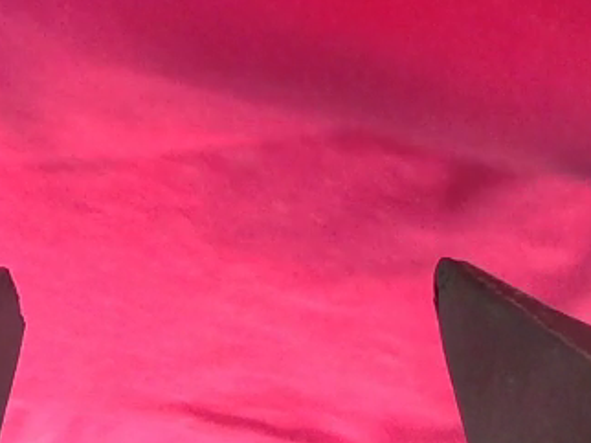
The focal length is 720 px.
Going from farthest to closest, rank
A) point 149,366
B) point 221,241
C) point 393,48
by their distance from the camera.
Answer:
point 149,366 > point 221,241 > point 393,48

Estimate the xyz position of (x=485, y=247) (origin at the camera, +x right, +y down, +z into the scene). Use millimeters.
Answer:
(43, 6, 169)

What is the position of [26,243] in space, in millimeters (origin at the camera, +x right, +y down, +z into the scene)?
(-69, 6, 179)

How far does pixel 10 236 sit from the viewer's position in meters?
0.177

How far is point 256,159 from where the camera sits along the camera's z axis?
157 millimetres

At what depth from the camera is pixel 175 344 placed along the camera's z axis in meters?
0.201

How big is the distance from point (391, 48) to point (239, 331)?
0.091m

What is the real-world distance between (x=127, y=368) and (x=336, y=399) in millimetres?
62

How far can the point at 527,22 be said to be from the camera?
0.440 ft

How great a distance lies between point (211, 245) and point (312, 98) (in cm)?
4.9

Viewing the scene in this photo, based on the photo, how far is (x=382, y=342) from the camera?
19.3 centimetres

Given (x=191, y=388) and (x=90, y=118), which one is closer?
(x=90, y=118)

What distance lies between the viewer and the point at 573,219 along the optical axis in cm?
16.2

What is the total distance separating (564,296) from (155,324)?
10.5 cm

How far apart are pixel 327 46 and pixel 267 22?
0.013m

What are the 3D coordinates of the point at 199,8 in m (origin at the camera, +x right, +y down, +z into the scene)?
(-0.018, -0.040, 0.133)

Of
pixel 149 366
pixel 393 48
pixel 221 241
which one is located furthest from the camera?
pixel 149 366

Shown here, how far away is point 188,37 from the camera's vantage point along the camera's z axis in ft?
0.451

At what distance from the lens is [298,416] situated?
0.712 feet

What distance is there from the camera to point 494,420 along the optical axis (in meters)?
0.123

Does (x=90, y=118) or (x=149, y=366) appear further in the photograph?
(x=149, y=366)

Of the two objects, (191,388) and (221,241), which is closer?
(221,241)

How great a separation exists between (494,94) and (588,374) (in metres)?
0.069
